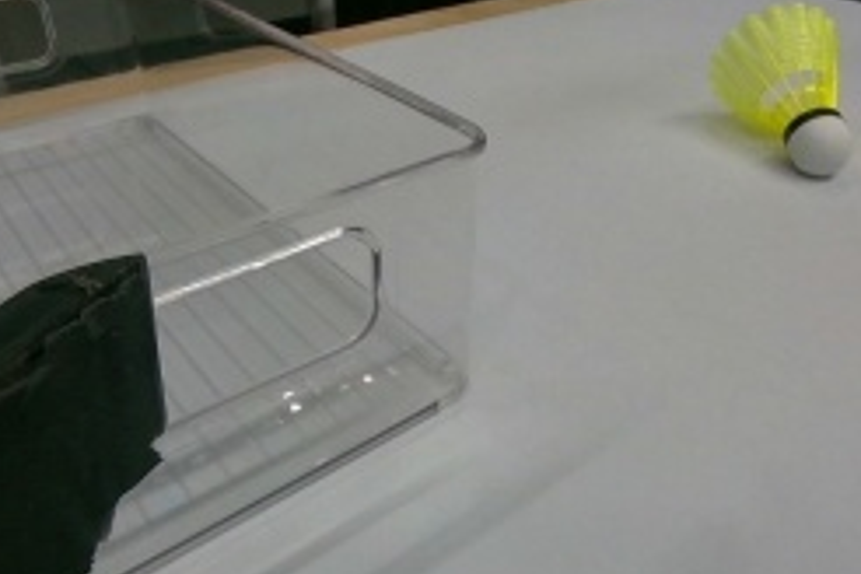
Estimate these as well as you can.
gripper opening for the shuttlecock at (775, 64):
5.2 cm
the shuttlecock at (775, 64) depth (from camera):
35.3 cm
